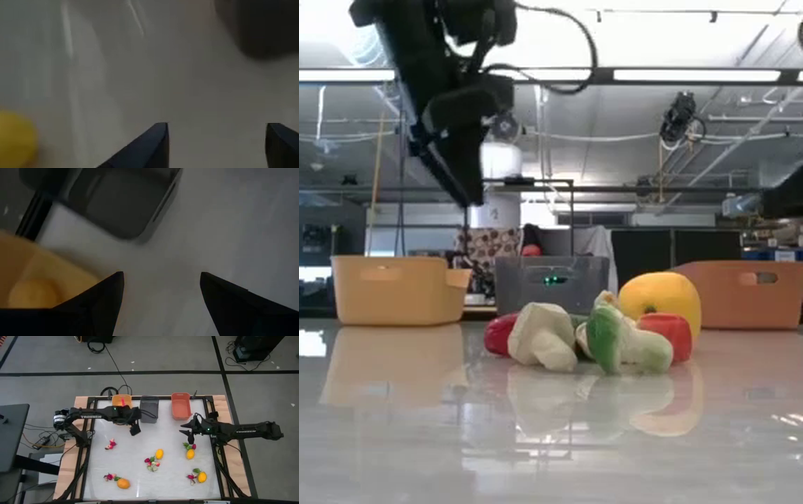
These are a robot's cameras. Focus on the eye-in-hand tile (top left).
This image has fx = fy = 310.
Guess how far pixel x=21, y=82 is from the lens.
=> Looks like 34.5 centimetres.
nearer the camera? pixel x=146, y=146 or pixel x=170, y=7
=> pixel x=146, y=146
Pixel x=215, y=147 from pixel x=170, y=7, distance?
=> The distance is about 22.0 centimetres.
What's the camera depth reading for pixel x=258, y=9?
=> I'd estimate 26.1 centimetres.
Find the depth of pixel x=215, y=147.
=> About 22.9 centimetres from the camera.
